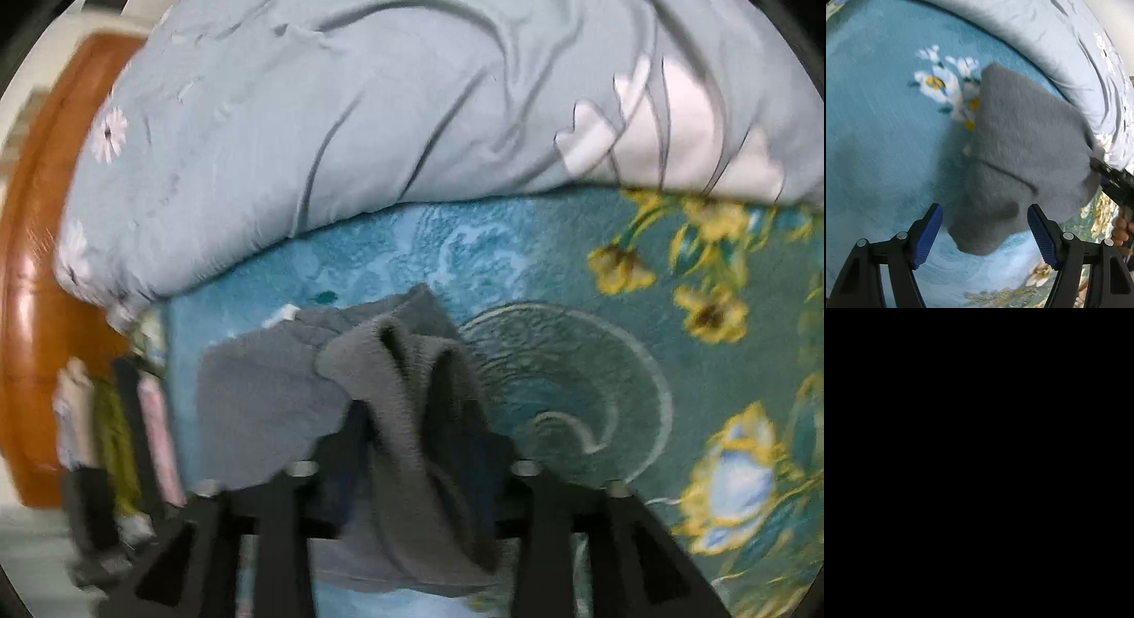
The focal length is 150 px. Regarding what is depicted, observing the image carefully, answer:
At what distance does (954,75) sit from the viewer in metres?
0.161

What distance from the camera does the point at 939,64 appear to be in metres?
0.153

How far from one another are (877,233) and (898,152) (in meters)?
0.101

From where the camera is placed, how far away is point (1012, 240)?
0.697 feet

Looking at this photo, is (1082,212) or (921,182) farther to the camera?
(1082,212)

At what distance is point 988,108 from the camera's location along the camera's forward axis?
13.5 centimetres

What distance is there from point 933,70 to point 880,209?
16.5 centimetres

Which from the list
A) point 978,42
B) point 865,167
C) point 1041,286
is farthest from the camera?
point 1041,286

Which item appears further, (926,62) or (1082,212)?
(1082,212)

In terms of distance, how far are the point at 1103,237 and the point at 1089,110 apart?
599mm

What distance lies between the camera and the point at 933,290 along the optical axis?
0.166m

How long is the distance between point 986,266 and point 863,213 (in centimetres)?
20.1

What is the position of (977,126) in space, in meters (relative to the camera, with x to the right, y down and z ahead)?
(-0.002, -0.025, 0.138)

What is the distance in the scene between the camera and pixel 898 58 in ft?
0.433

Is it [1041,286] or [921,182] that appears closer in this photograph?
[921,182]

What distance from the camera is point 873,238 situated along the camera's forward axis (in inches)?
4.94

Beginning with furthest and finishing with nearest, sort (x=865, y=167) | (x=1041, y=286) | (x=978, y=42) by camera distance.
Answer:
(x=1041, y=286) → (x=978, y=42) → (x=865, y=167)

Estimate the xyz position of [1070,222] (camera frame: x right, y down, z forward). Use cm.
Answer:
(20.6, 15.3, 27.6)

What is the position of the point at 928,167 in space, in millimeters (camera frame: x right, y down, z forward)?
(-54, 13, 153)

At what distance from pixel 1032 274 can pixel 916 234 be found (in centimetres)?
33.0

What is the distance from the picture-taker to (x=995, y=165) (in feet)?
0.435

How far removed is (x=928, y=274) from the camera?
163 mm

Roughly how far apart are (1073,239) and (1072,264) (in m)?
0.020
